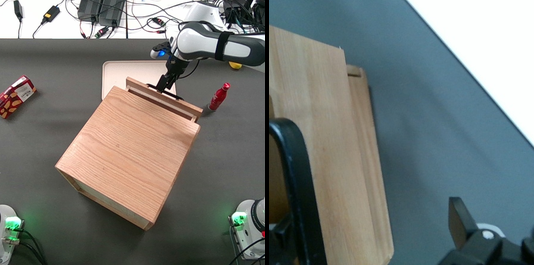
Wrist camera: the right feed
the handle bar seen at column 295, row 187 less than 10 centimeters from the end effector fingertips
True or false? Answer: true
